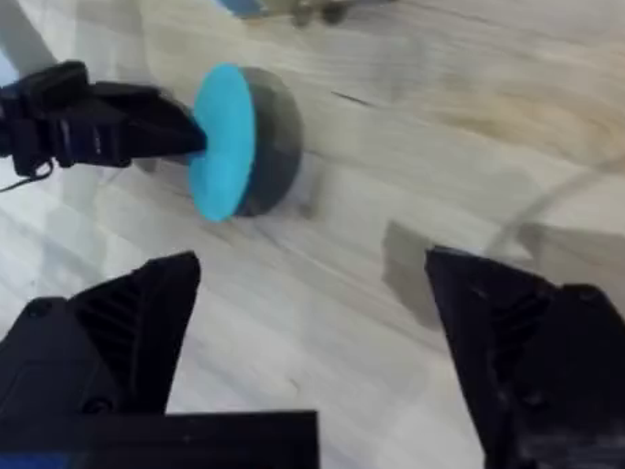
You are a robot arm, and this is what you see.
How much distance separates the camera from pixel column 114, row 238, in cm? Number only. 48
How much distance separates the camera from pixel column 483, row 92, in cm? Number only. 29
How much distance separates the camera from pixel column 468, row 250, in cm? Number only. 30
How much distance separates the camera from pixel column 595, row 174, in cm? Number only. 27
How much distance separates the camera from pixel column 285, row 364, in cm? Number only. 38
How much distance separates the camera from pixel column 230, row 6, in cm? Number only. 29
